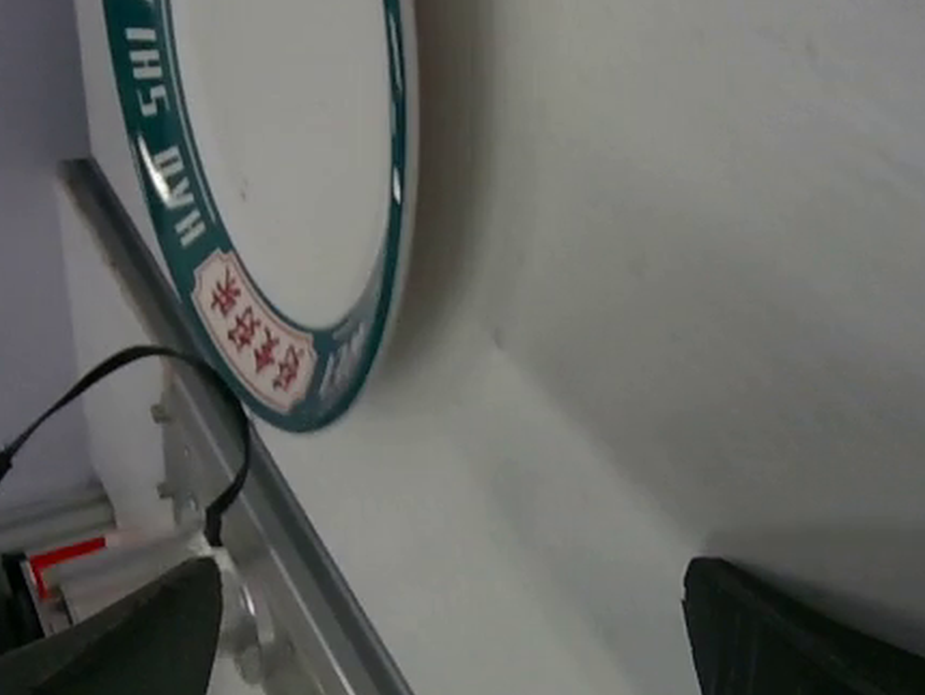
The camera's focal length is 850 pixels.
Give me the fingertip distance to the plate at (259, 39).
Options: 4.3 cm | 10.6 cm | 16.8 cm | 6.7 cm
16.8 cm
